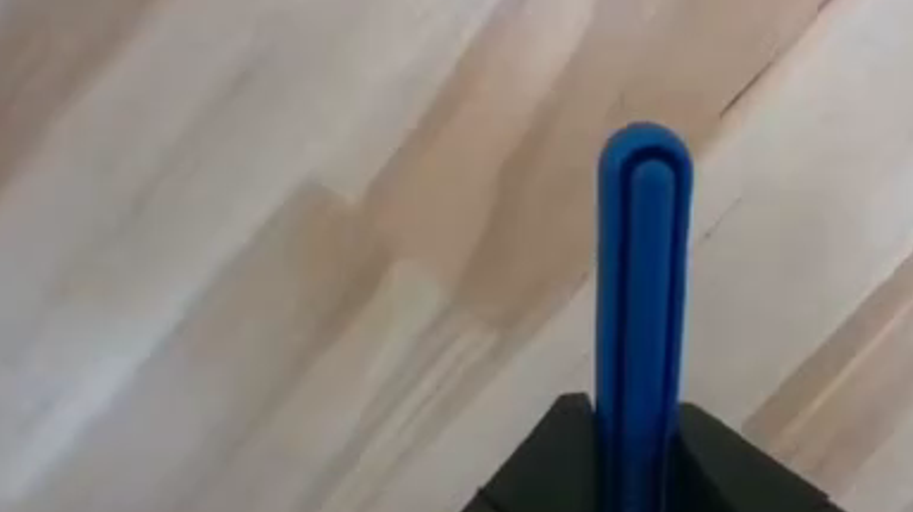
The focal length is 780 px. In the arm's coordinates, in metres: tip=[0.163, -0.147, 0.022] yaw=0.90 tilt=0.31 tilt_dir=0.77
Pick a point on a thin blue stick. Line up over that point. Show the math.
Thin blue stick: at (642, 294)
Going straight down, the gripper lands at: (577, 363)
Gap right in the picture ≈ -0.004 m
Gap up in the picture ≈ 0.026 m
Picture right, in the arm's axes = (cos(yaw), sin(yaw)) = (cos(0.90), sin(0.90)) = (0.622, 0.783)
Picture up, in the arm's axes = (-sin(yaw), cos(yaw)) = (-0.783, 0.622)
Move = gap right × picture right + gap up × picture up = -0.004 × (0.622, 0.783) + 0.026 × (-0.783, 0.622) = (-0.023, 0.013) m
Goal = tip + move = (0.163, -0.147) + (-0.023, 0.013) = (0.140, -0.134) m
Distance to move = √((-0.023)² + 0.013²) = 0.026 m
Lined up before the move (within 0.02 m)? 0.026 ≥ 0.02, so no
